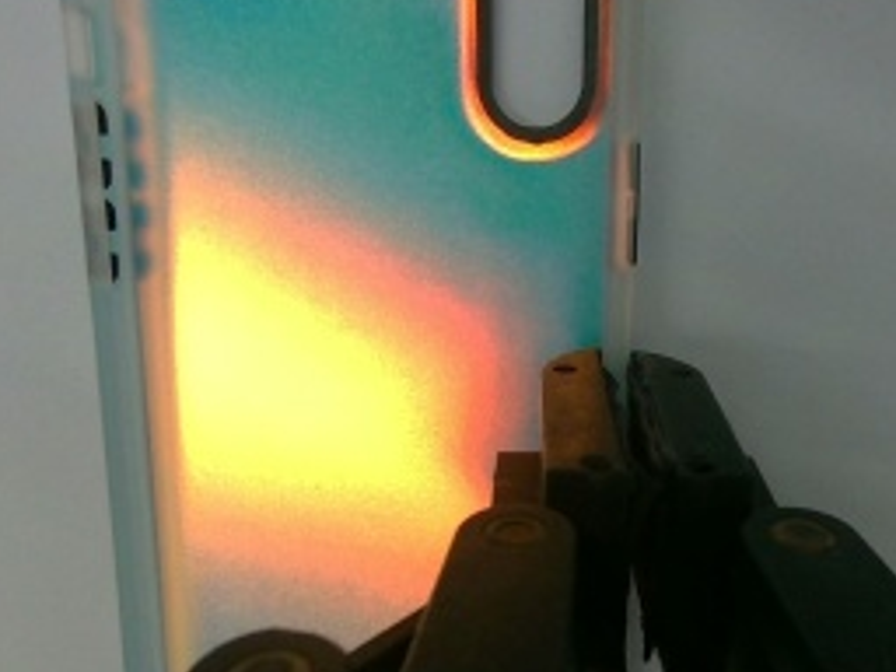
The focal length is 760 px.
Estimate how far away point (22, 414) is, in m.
0.115
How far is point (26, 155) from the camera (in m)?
0.108
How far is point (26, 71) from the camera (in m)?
0.106
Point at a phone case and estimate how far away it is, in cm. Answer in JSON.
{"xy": [365, 243], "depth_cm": 10.7}
